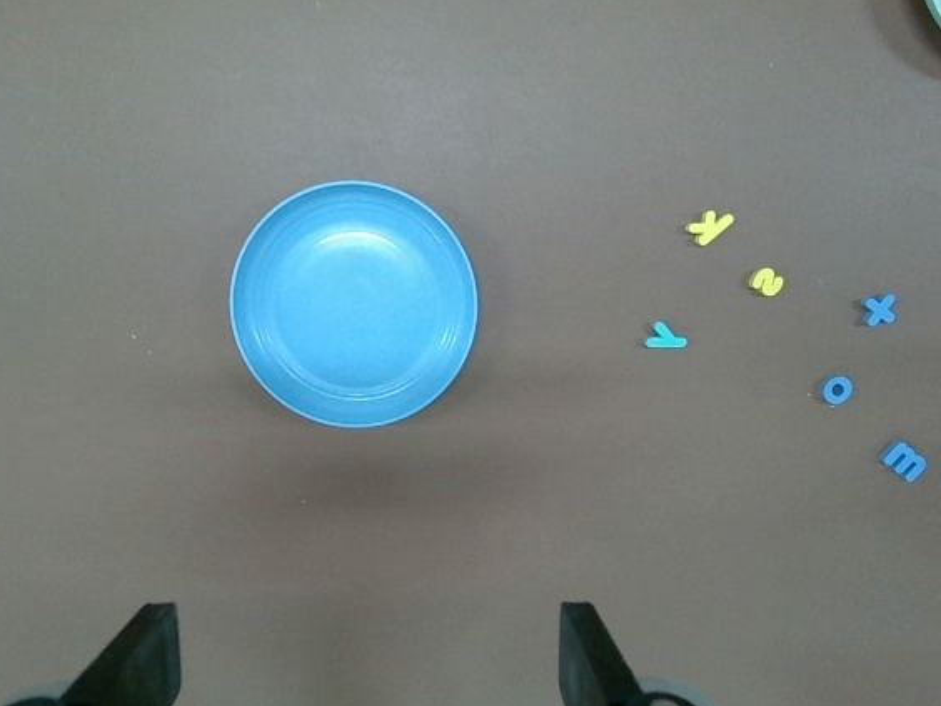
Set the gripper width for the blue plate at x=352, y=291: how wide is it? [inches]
Looks like 7.8 inches.

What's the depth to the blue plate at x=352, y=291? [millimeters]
It's roughly 530 millimeters from the lens.

